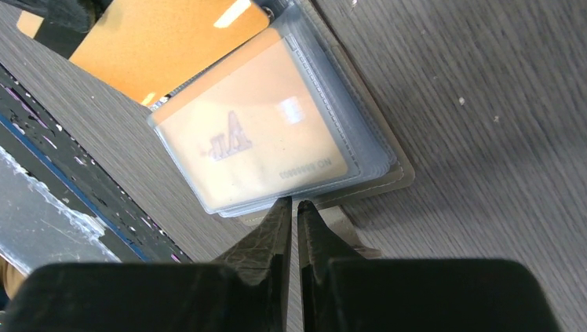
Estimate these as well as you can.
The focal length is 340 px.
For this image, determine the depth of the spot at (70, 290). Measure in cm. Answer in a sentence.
The camera sees the spot at (70, 290) at a depth of 3.3 cm.
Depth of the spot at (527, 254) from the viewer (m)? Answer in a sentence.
The estimated depth of the spot at (527, 254) from the camera is 0.126 m.
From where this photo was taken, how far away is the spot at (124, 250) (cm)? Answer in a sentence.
The distance from the camera to the spot at (124, 250) is 31.0 cm.
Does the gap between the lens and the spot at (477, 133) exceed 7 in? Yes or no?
No
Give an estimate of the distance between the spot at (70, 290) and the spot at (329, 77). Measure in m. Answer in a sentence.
The spot at (70, 290) and the spot at (329, 77) are 0.092 m apart.
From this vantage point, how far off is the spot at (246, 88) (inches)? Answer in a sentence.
The camera sees the spot at (246, 88) at a depth of 4.7 in.
